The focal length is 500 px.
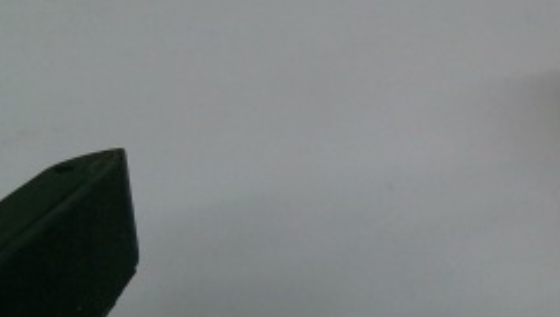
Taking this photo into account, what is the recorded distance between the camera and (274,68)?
222 mm

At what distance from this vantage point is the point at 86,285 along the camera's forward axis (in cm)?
8.0

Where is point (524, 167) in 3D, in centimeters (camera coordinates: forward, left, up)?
(20.2, -10.4, -0.4)

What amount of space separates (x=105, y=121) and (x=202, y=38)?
0.196 feet

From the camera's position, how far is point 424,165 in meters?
0.198

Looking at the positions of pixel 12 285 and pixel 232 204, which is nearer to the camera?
pixel 12 285

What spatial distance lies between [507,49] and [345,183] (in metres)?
0.130

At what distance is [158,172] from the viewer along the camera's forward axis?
184mm

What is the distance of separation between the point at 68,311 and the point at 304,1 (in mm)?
209

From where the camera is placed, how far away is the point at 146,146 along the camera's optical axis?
190 mm

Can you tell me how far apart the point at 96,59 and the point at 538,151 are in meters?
0.191

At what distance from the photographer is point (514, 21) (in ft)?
0.871

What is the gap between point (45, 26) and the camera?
0.728ft

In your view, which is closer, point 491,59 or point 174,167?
point 174,167

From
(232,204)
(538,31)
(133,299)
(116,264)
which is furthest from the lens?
(538,31)

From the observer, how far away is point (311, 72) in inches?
8.76

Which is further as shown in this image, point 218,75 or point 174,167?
point 218,75

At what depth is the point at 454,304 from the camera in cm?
16.3

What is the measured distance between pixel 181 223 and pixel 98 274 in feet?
0.293

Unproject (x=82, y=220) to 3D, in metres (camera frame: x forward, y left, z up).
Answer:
(0.078, 0.029, -0.009)

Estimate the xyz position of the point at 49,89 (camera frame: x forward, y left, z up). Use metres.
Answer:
(0.202, 0.086, 0.026)

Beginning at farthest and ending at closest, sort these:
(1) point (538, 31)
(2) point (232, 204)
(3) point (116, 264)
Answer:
(1) point (538, 31), (2) point (232, 204), (3) point (116, 264)
